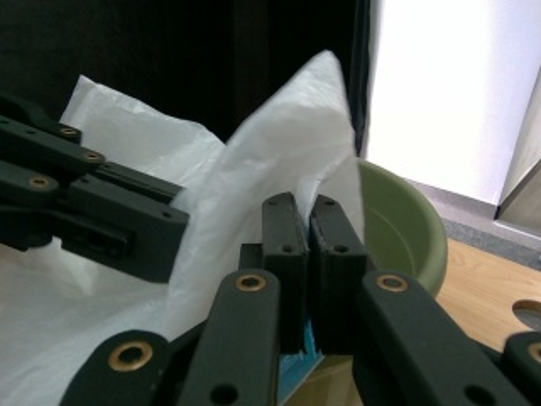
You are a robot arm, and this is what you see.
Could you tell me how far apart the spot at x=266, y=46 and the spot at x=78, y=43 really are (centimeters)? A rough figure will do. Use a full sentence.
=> Between the spot at x=266, y=46 and the spot at x=78, y=43, the distance is 75 centimeters.
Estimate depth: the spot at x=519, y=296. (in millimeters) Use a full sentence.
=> The estimated depth of the spot at x=519, y=296 from the camera is 421 millimeters.
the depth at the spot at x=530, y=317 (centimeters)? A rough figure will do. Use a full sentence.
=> The spot at x=530, y=317 lies at roughly 41 centimeters from the camera.
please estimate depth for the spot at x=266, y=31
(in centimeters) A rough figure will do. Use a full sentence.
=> The spot at x=266, y=31 is at a depth of 152 centimeters.
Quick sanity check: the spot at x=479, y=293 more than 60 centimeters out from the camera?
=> No
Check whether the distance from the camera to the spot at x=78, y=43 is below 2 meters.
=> Yes
